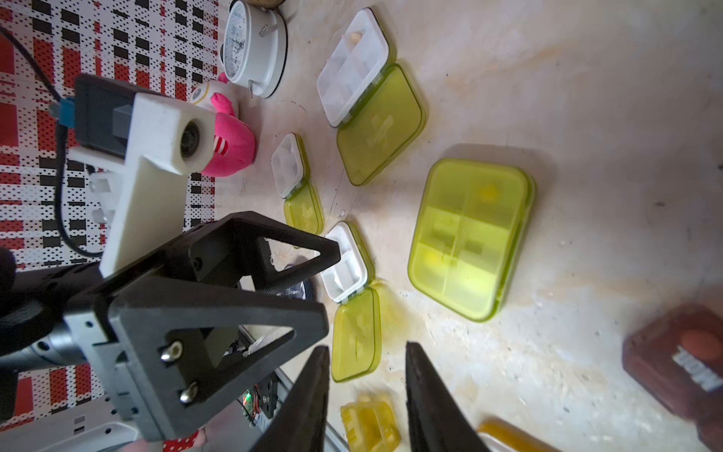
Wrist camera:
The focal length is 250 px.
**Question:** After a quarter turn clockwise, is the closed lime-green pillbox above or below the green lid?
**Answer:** below

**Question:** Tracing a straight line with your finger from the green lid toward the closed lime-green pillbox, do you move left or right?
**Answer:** right

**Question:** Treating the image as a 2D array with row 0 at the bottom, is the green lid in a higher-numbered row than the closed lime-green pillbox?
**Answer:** no

